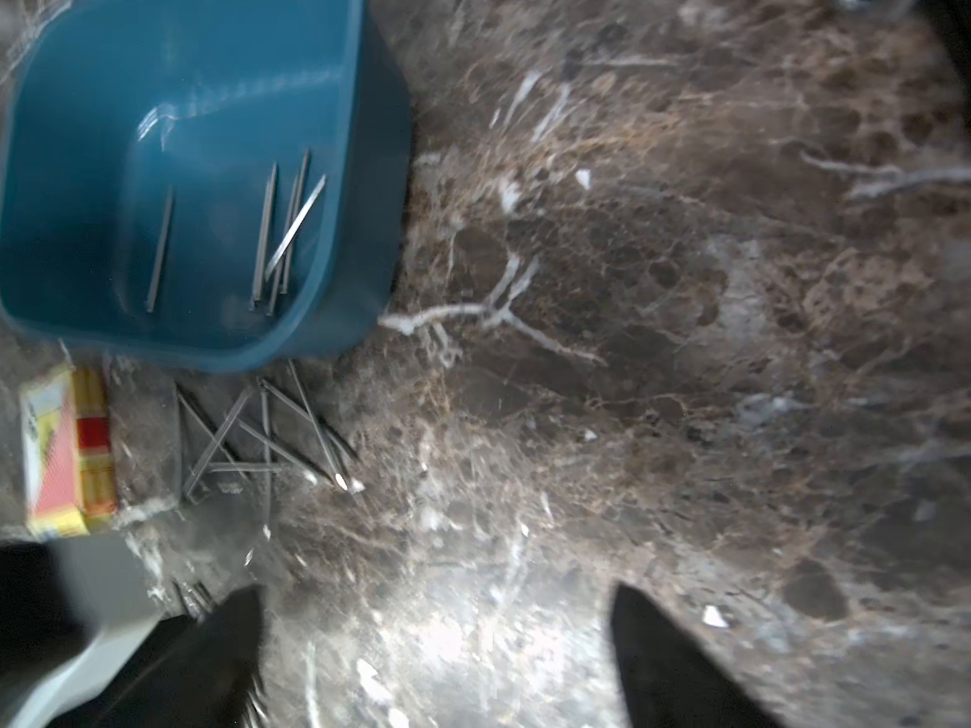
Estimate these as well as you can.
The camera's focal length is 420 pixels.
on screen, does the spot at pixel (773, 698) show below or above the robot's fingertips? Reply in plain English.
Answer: The spot at pixel (773, 698) appears below the robot's fingertips in the shot.
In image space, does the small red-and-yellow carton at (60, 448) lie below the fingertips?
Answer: No.
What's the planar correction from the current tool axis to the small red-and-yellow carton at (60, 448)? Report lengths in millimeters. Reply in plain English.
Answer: The in-plane displacement from the gripper axis to the small red-and-yellow carton at (60, 448) amounts to 252 mm to the left and 84 mm down.
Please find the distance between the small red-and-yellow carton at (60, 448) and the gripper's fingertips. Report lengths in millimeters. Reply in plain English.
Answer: The distance separating the small red-and-yellow carton at (60, 448) from the fingertips is 312 mm.
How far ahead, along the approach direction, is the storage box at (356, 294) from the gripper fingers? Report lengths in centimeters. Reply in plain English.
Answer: The forward distance from the fingertips along the gripper's axis to the storage box at (356, 294) is 9.9 cm.
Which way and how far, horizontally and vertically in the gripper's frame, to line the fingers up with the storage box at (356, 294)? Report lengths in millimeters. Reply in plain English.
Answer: To center the storage box at (356, 294) on the tool axis, the gripper moves 31 mm to the left and 37 mm up.
